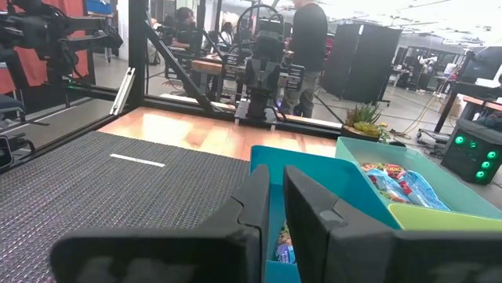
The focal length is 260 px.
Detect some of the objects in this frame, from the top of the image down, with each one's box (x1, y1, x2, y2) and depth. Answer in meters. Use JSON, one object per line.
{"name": "black speaker", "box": [322, 24, 401, 103], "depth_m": 4.464}
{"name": "black monitor", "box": [462, 46, 502, 80], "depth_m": 3.296}
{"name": "black monitor", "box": [404, 56, 417, 66], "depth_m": 4.280}
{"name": "green potted plant", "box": [341, 105, 388, 143], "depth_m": 0.688}
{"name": "light green plastic bin", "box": [336, 138, 502, 219], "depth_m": 0.459}
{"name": "blue plastic bin", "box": [250, 146, 392, 283], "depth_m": 0.453}
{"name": "snack bag", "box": [360, 163, 384, 172], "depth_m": 0.543}
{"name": "snack bag", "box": [385, 164, 405, 179], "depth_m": 0.549}
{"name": "snack bag", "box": [366, 169, 411, 204], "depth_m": 0.487}
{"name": "snack bag", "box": [398, 171, 450, 211], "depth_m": 0.455}
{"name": "light green plastic bin", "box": [388, 204, 502, 232], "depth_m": 0.341}
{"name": "snack bag", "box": [275, 222, 296, 264], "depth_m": 0.280}

